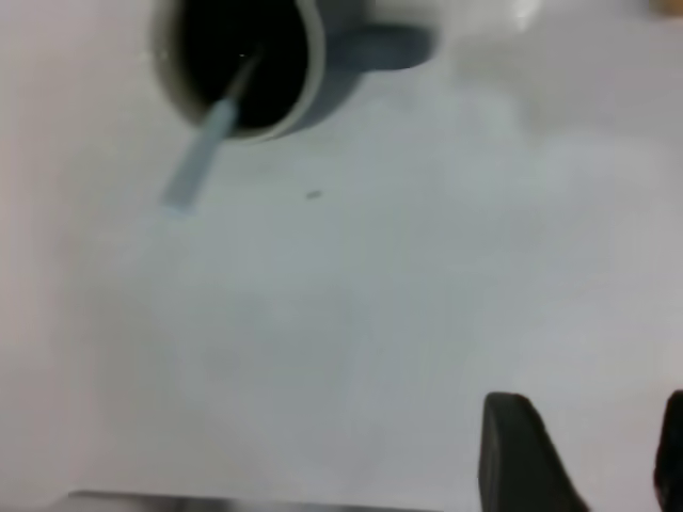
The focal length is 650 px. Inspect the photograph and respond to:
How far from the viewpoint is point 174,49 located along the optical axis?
326mm

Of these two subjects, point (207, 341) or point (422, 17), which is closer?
point (422, 17)

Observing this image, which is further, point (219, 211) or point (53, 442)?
point (53, 442)

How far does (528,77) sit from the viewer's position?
1.132 ft

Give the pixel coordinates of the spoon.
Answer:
(204, 160)

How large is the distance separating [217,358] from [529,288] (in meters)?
0.22

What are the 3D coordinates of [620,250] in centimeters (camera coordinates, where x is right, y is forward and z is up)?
(16.1, 37.1, 0.7)

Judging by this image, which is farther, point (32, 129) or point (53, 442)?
point (53, 442)

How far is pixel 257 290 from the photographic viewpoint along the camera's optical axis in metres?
0.44

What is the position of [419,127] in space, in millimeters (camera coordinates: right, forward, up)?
(48, 369, 77)

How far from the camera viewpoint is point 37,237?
464mm

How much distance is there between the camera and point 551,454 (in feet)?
0.33

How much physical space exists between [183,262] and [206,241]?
0.083ft

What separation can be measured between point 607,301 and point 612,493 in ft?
0.46

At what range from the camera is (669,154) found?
344mm

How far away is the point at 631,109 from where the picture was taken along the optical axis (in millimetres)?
340

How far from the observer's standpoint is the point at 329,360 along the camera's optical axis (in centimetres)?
44.6

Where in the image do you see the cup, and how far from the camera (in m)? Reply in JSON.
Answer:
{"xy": [312, 80], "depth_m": 0.303}

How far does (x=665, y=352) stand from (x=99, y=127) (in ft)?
1.23

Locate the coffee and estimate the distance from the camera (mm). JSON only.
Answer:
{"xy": [229, 48], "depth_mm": 354}
